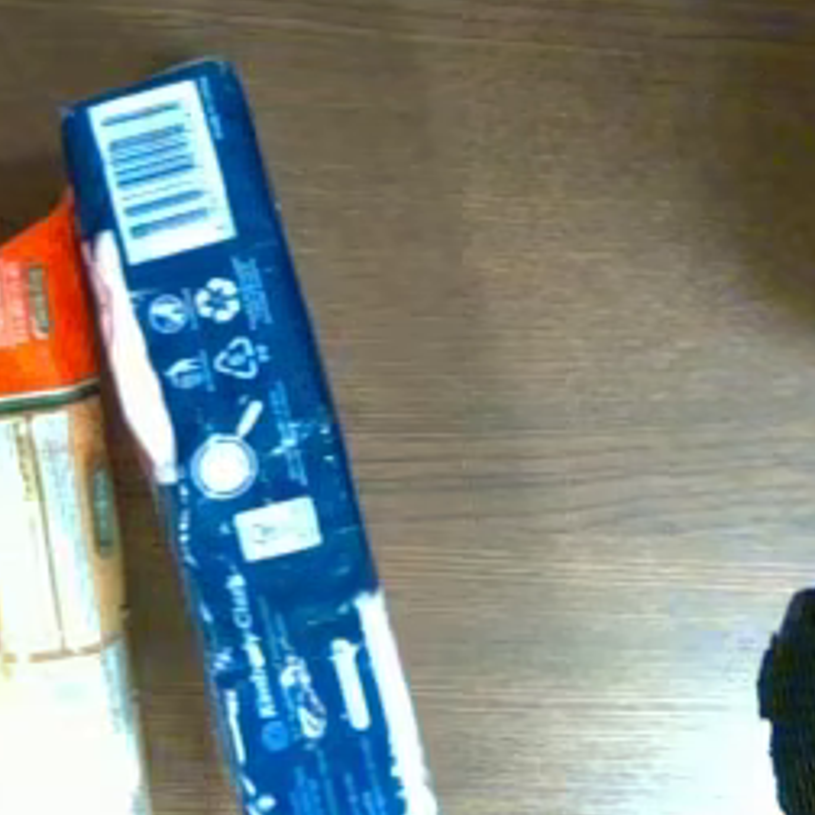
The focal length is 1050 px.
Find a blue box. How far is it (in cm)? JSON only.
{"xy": [202, 308], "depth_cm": 29.2}
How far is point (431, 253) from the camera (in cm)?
37.0
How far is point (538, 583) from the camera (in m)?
0.370
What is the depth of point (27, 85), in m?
0.368
